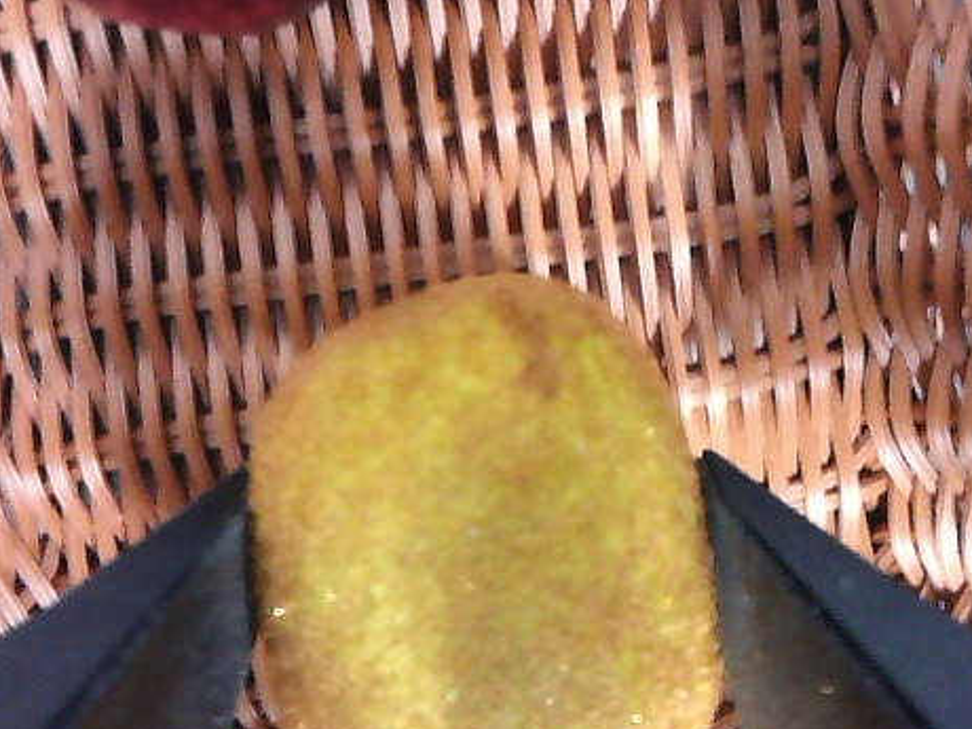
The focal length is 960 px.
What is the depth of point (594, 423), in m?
0.10
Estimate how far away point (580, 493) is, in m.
0.10
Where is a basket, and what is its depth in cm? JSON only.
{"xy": [789, 81], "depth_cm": 13.8}
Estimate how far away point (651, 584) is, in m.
0.10
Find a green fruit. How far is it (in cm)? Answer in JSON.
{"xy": [482, 558], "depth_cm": 9.9}
